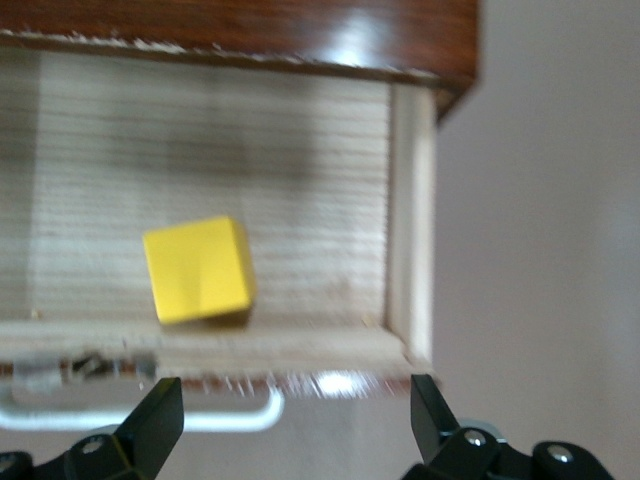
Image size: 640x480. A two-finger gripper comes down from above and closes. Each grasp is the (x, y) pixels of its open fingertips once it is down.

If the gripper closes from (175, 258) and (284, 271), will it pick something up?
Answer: No

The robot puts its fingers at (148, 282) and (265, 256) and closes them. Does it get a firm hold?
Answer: Yes

